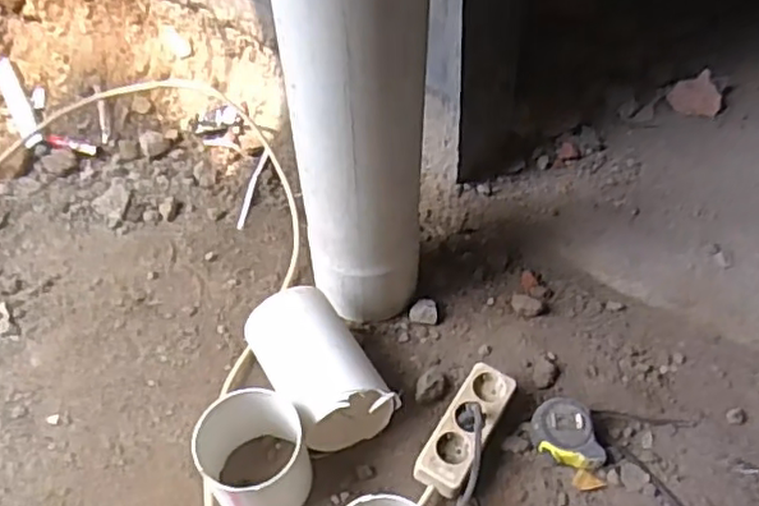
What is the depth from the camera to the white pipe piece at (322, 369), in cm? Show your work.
Opposite edges: (282, 289), (371, 439)
True size parallel to the image plane ≈ 21.2 cm
Size in pixels = √((371 − 282)² + (439 − 289)²) = 174 px
Focal length ≈ 740 px
Distance from the camera = focal length × true size / size in pixels = 740 × 21.2 / 174 = 90.2 cm
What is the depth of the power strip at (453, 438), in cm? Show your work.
Opposite edges: (494, 367), (427, 489)
True size parallel to the image plane ≈ 16.4 cm
Size in pixels = √((494 − 427)² + (489 − 367)²) = 139 px
Distance from the camera = focal length × true size / size in pixels = 740 × 16.4 / 139 = 87.3 cm
